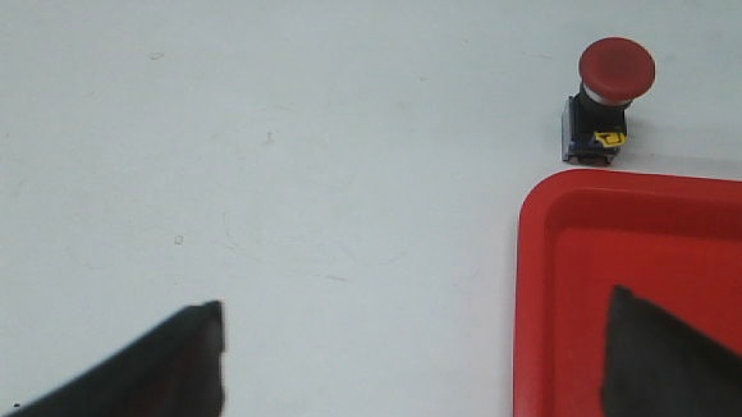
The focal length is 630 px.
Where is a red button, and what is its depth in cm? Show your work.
Location: (615, 65)
Opposite edges: (580, 69), (654, 69)
Span in pixels = 654 − 580 = 74 px
Physical span ≈ 3.8 cm
Distance = focal length × physical span ÷ span in pixels = 630 × 3.8 ÷ 74 = 32.4 cm
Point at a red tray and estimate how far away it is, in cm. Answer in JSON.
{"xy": [720, 251], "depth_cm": 35.9}
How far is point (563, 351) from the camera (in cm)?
33.8
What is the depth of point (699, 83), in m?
0.414
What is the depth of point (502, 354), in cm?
33.9
